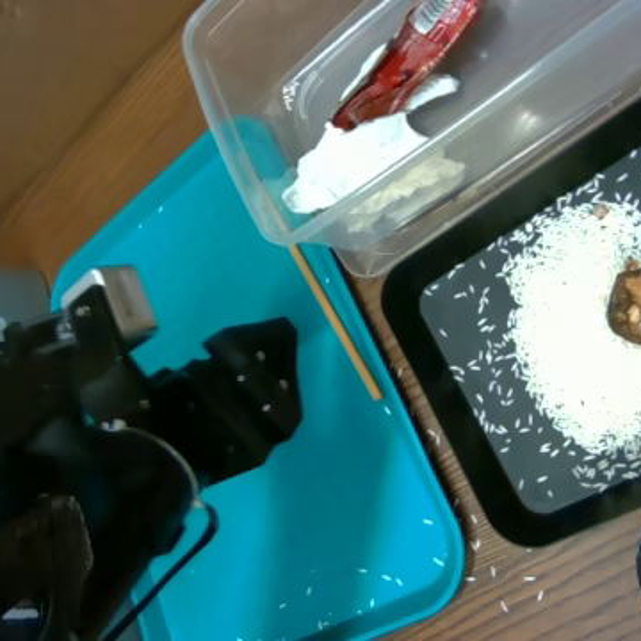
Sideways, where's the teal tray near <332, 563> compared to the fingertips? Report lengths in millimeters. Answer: Left by 22 millimeters
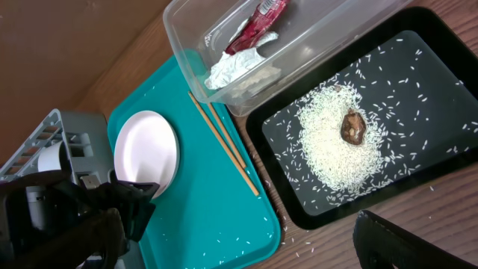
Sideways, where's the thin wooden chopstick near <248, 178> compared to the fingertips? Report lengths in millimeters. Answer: Right by 17 millimeters
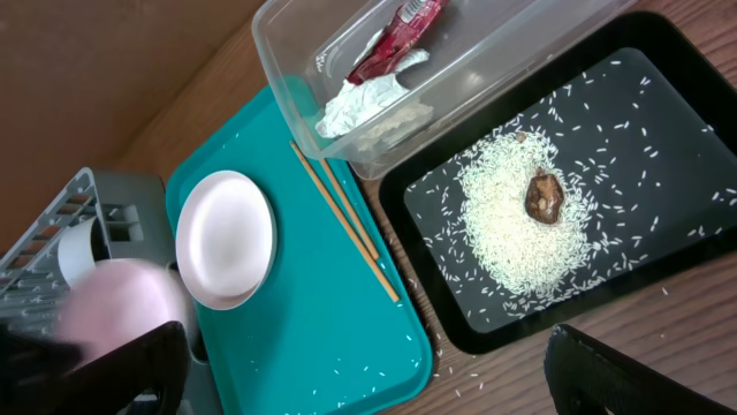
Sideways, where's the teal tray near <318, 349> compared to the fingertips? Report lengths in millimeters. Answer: Left by 56 millimeters
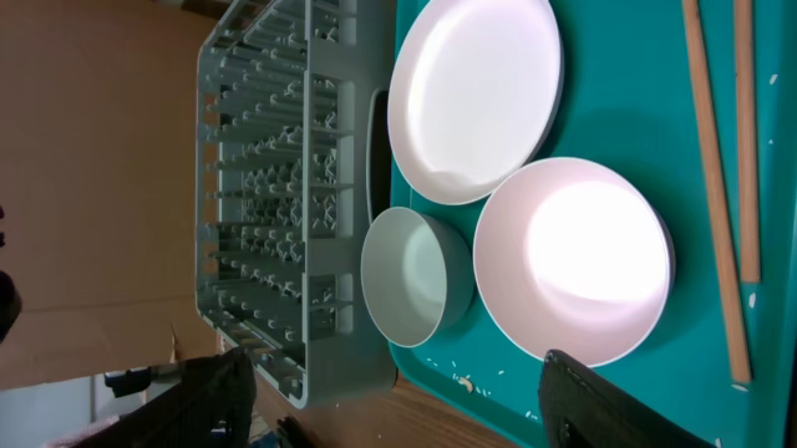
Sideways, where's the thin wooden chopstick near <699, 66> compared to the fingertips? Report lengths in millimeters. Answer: Right by 159 millimeters
